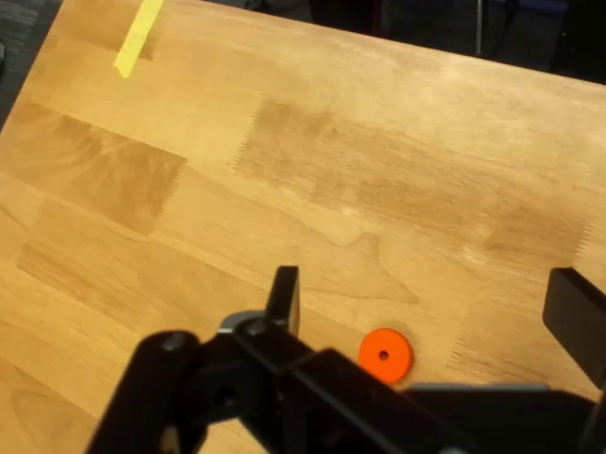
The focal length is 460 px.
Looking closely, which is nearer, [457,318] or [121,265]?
[457,318]

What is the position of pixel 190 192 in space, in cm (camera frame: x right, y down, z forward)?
(-9.7, -3.0, 40.9)

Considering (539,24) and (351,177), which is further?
(539,24)

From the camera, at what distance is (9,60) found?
1.69 meters

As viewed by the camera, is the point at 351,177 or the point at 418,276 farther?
the point at 351,177

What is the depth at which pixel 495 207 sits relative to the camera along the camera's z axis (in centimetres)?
31.8

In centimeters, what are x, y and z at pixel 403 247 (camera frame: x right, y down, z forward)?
(7.4, 1.5, 33.5)

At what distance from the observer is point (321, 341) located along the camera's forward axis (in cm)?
34.2

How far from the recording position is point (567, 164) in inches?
12.09

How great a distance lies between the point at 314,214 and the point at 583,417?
28.9cm

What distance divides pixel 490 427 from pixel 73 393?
0.41 meters

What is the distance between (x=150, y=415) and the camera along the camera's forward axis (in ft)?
0.29

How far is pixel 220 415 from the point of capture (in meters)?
0.12

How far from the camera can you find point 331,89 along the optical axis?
381 mm

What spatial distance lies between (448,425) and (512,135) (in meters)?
0.30

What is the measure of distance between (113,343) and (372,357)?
0.23 meters

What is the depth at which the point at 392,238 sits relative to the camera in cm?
33.9

